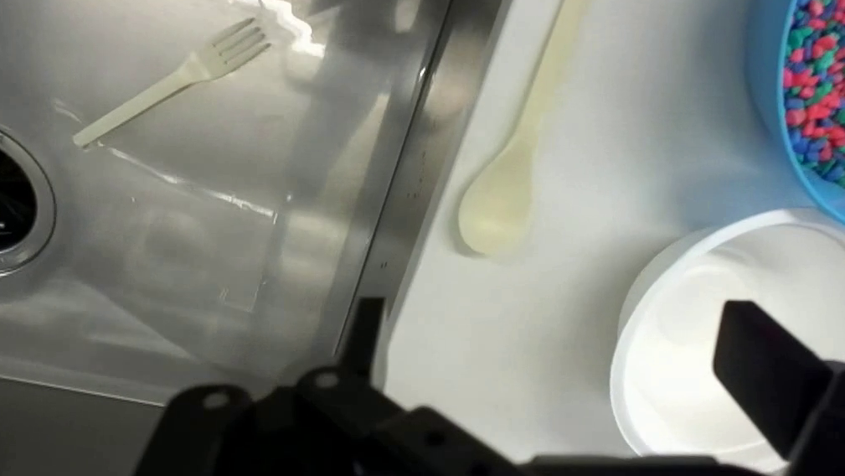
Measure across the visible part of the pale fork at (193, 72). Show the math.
True size: about 15.0 cm
Opposite edges: (79, 147), (261, 29)
Size in pixels = sqrt((261 - 79)^2 + (147 - 29)^2) = 217 px
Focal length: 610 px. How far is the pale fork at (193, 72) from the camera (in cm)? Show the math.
Depth = focal length * true size / size in pixels = 610 * 15.0 / 217 = 42.2 cm
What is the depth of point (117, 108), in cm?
41.8
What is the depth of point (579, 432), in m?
0.37
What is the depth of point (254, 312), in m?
0.50
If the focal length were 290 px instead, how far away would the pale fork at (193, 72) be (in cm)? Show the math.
Depth = focal length * true size / size in pixels = 290 * 15.0 / 217 = 20.0 cm
